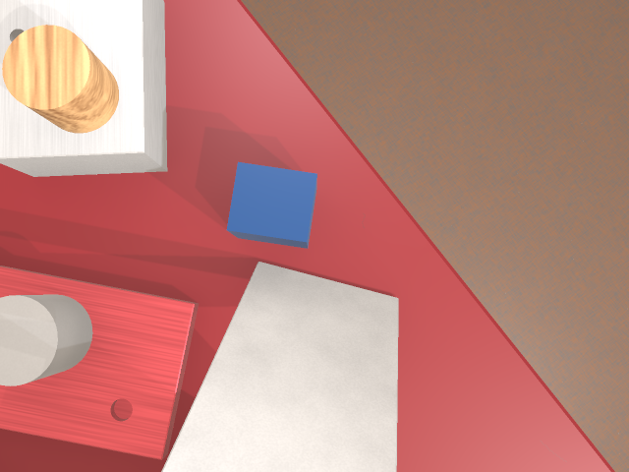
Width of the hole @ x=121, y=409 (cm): 1
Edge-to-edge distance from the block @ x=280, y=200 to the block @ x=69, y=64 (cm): 4
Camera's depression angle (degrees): 85
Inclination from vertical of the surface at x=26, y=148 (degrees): 90
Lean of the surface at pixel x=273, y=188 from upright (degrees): 90
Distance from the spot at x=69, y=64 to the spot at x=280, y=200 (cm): 9
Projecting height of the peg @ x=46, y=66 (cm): 3
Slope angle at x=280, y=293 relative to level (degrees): 57
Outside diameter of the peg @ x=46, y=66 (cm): 3
